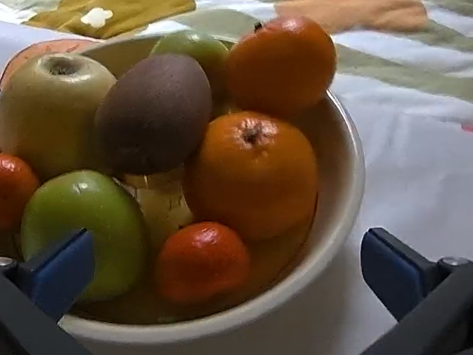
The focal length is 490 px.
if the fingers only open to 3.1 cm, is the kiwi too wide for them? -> yes
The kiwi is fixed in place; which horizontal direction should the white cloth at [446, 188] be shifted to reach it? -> left
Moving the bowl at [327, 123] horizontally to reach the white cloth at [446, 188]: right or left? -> right
